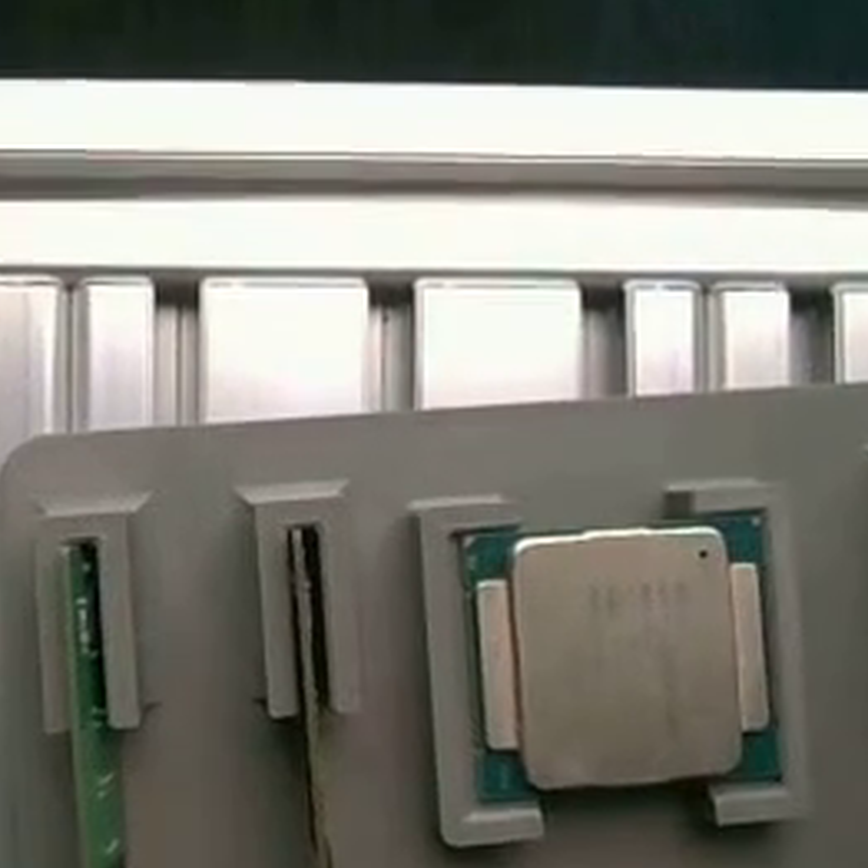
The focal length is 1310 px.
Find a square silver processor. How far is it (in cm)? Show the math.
Location: (624, 611)
Edge pixels: (618, 530), (635, 784)
Size in pixels = sqrt((635 - 618)**2 + (784 - 530)**2) = 255 px
Real size ~ 4.3 cm
Depth = focal length * real size / size in pixels = 1310 * 4.3 / 255 = 22.1 cm
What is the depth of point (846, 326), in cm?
24.7
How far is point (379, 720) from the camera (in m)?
0.232
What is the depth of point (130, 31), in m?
1.102
